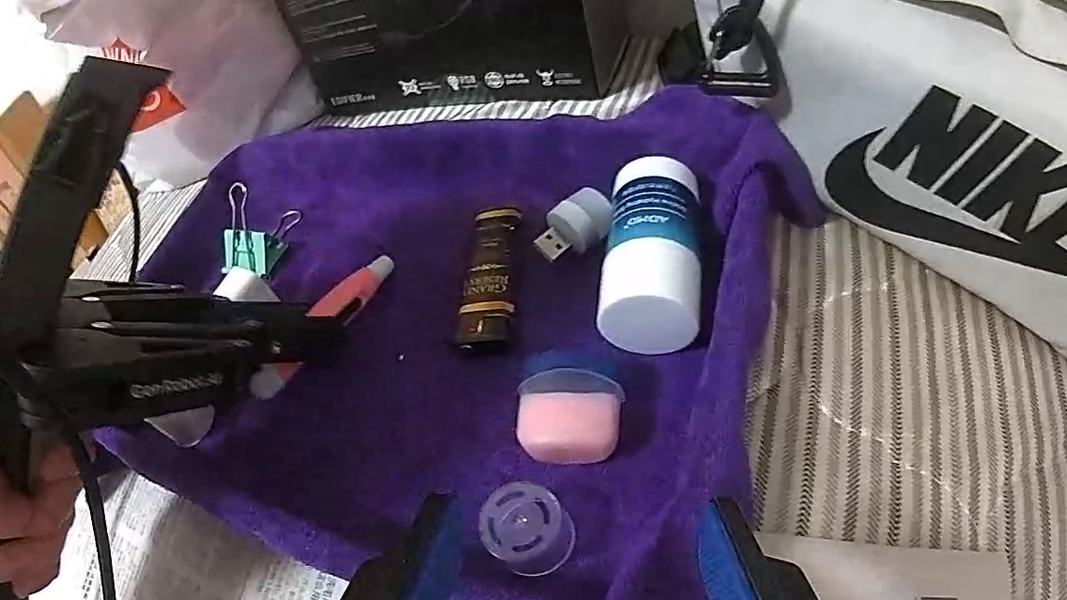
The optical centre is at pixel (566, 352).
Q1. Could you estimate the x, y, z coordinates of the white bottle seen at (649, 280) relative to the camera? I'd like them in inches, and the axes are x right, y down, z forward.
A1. (0.9, -1.1, 7.4)

